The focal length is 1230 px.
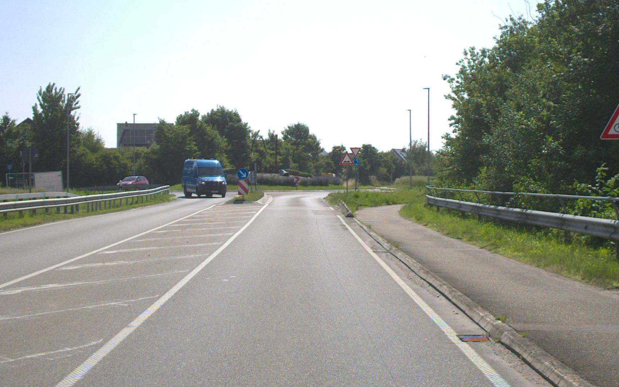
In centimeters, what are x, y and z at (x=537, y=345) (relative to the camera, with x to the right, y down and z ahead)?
(198, 131, 1069)

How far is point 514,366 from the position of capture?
10.1 metres

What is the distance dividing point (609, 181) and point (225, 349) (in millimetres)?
18716

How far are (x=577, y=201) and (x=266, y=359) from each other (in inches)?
706

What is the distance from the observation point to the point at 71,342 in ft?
37.3

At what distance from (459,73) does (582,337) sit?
1649 inches

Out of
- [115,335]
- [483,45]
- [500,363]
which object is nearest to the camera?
[500,363]

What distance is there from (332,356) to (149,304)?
15.5 ft

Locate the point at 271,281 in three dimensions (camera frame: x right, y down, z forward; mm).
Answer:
(-561, 1291, 18159)

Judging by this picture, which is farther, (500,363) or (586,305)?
(586,305)

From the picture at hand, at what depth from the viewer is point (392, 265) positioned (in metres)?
21.8

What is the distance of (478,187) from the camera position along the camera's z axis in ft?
139

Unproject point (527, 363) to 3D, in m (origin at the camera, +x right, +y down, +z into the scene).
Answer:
(1.84, 1.43, 10.39)

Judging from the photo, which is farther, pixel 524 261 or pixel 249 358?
pixel 524 261

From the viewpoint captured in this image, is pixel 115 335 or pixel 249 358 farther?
pixel 115 335

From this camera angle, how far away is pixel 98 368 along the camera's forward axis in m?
9.80

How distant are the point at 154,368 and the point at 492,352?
10.0 feet

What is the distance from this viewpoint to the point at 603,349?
10414mm

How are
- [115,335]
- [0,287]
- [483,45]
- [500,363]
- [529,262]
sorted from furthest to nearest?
[483,45]
[529,262]
[0,287]
[115,335]
[500,363]

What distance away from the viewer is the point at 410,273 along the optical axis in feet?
65.8

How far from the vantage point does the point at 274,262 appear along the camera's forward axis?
73.1 ft

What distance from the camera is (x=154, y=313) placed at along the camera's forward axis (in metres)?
13.9

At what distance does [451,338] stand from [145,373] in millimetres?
3594
